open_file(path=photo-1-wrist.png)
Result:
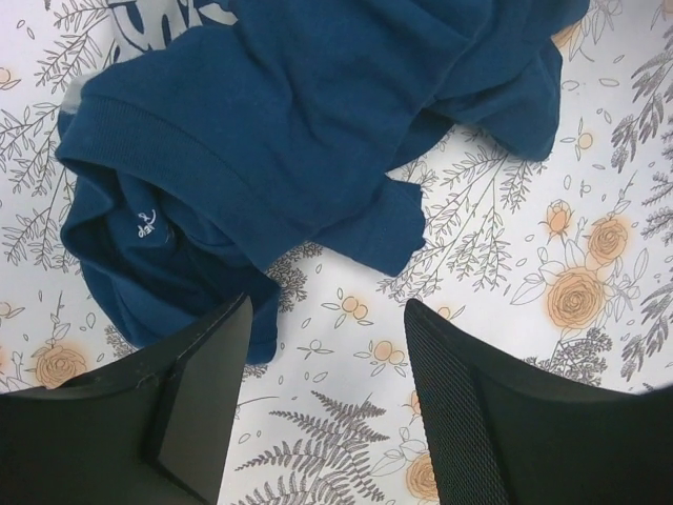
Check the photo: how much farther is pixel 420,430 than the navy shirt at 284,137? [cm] 10.5 cm
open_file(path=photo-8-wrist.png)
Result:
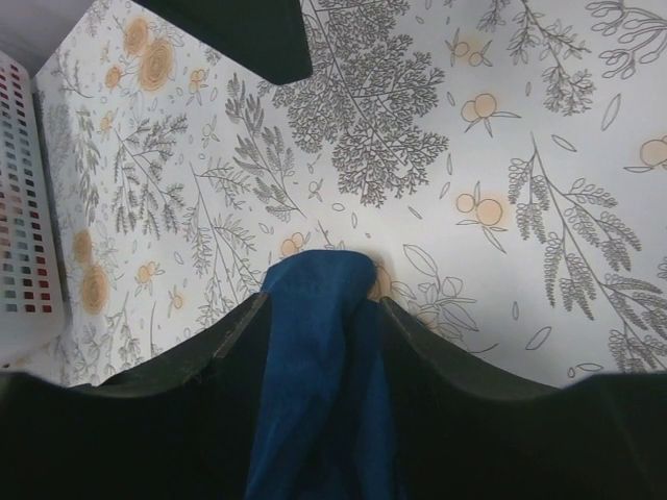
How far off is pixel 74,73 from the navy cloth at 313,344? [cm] 36.0 cm
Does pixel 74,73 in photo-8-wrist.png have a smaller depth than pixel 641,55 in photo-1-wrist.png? nope
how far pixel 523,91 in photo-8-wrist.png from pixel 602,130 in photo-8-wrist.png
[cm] 3.5 cm
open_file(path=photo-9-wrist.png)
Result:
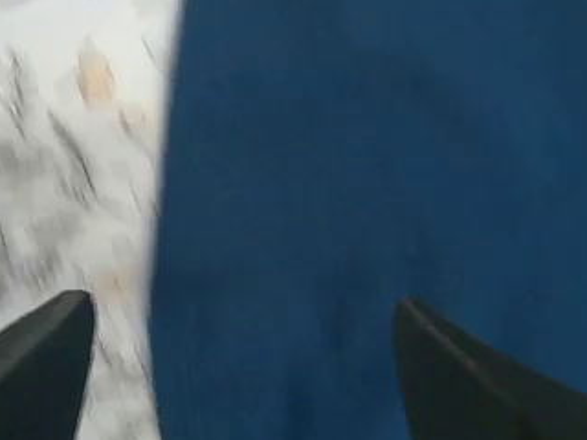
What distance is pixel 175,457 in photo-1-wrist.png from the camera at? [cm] 8.0 cm
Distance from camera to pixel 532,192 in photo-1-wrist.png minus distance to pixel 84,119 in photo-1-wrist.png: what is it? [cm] 11.5 cm
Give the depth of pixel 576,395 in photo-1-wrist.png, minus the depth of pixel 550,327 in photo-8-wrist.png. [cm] -9.6 cm
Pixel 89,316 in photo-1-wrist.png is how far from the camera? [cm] 22.2 cm
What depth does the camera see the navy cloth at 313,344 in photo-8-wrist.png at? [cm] 17.0 cm
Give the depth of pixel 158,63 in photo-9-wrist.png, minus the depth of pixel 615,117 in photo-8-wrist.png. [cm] 8.0 cm
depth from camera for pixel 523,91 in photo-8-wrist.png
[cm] 17.1 cm
